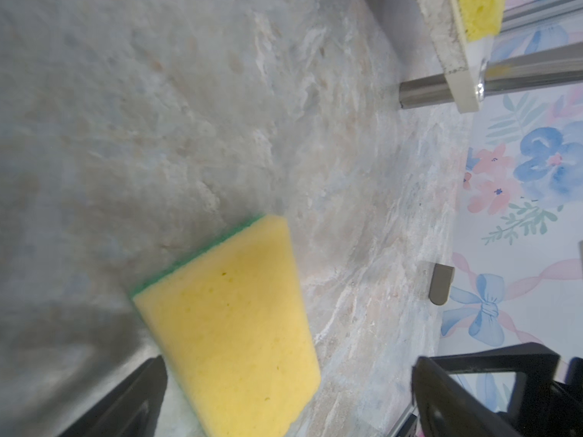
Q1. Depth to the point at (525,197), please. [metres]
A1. Roughly 0.538 m

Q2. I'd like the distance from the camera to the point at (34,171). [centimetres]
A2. Roughly 7.6 cm

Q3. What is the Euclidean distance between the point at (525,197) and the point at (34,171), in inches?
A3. Roughly 28.7 in

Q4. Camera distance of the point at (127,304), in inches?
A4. Roughly 3.8 in

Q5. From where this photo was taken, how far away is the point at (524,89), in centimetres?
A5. Roughly 20.7 cm

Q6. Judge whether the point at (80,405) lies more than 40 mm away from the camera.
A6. Yes

